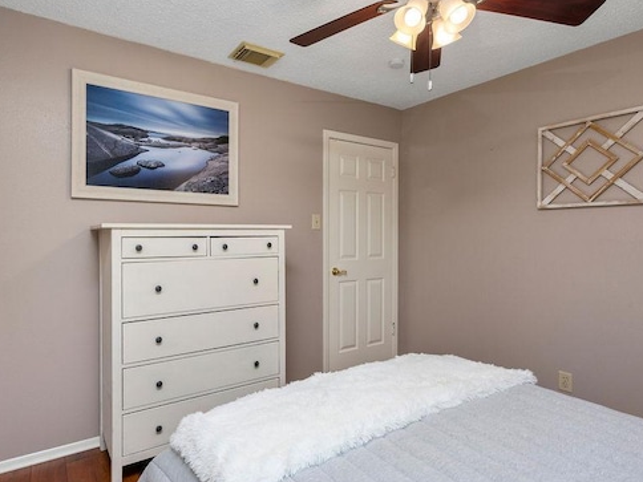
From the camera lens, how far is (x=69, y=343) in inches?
81.7

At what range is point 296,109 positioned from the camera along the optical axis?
302 cm

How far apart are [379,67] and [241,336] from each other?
2.04 m

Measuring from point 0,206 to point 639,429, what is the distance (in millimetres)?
2808

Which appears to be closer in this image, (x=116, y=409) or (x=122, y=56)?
(x=116, y=409)

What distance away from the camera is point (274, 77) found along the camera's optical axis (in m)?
2.87

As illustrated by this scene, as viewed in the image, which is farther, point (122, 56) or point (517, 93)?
point (517, 93)

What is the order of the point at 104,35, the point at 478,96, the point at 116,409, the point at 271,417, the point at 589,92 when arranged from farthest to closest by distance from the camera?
the point at 478,96
the point at 589,92
the point at 104,35
the point at 116,409
the point at 271,417

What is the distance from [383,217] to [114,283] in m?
2.39

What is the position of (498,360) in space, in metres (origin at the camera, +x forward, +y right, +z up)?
(3.01, 1.29, -0.88)

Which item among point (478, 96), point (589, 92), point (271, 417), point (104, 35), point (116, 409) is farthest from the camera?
point (478, 96)

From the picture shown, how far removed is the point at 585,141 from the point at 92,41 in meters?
3.04

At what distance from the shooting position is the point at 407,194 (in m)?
3.66

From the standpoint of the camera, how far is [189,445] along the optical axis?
3.75 ft

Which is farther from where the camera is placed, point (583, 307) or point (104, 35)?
point (583, 307)

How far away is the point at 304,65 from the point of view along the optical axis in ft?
8.85

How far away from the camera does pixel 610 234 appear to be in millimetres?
2532

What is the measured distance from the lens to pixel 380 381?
1597mm

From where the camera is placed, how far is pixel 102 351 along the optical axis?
2.08 metres

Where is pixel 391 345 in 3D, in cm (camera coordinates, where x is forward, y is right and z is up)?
(366, 62, -96)

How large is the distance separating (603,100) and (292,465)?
276cm

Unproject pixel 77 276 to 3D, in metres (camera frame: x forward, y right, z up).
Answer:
(2.09, -1.38, -0.20)

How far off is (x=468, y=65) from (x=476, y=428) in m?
2.40
